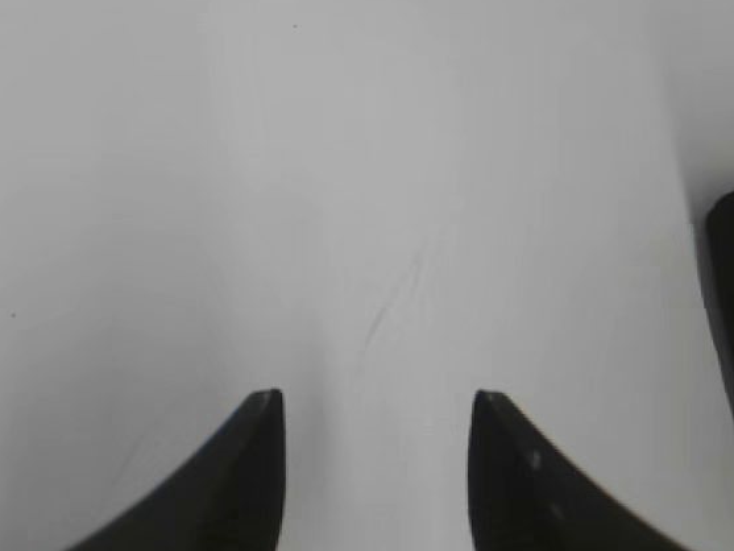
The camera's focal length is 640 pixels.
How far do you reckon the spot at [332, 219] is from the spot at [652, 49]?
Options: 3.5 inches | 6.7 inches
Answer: 6.7 inches
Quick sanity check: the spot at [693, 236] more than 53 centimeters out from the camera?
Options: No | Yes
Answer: No
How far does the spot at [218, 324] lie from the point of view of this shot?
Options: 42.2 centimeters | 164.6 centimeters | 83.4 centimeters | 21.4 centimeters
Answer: 21.4 centimeters
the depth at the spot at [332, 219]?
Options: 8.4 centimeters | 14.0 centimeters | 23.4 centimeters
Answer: 23.4 centimeters
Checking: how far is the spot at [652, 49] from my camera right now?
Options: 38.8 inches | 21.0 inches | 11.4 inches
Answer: 11.4 inches
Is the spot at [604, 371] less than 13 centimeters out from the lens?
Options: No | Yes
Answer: No
